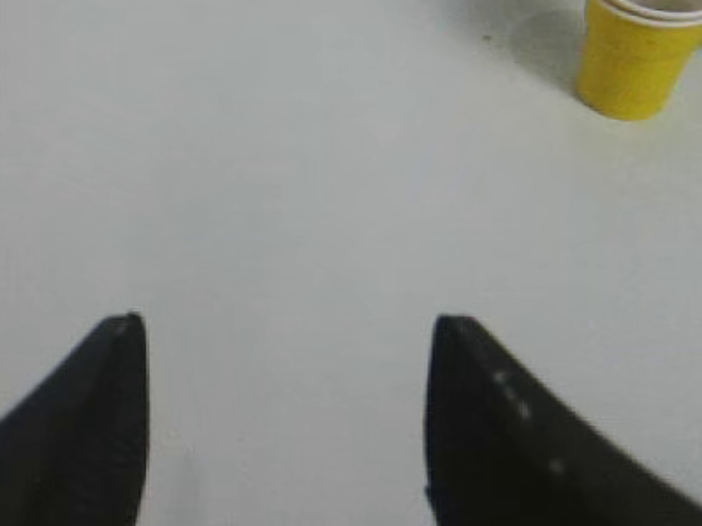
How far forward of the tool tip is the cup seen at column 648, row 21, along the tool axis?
32.1 centimetres
